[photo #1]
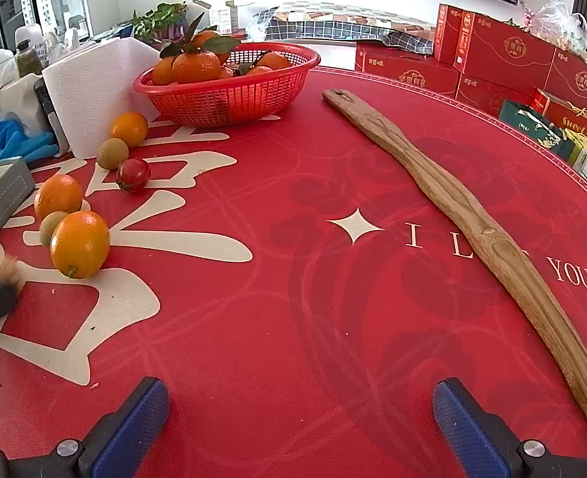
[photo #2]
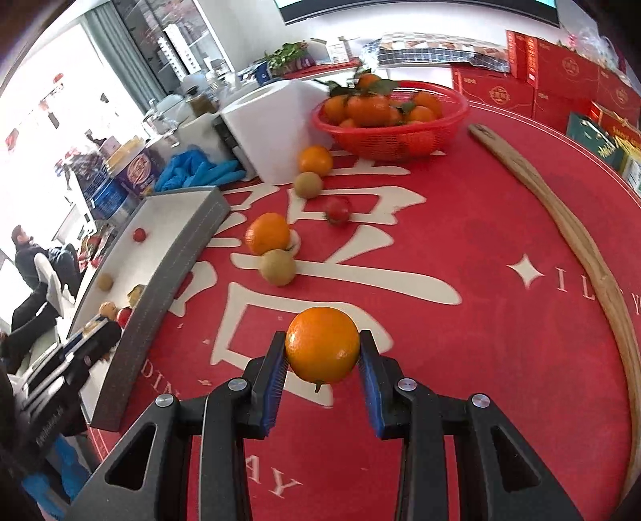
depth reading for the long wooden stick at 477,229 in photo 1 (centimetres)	15.8
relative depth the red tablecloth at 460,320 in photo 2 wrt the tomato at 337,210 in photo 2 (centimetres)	-5.3
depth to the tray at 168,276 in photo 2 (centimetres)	20.0
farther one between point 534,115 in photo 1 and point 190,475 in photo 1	point 534,115 in photo 1
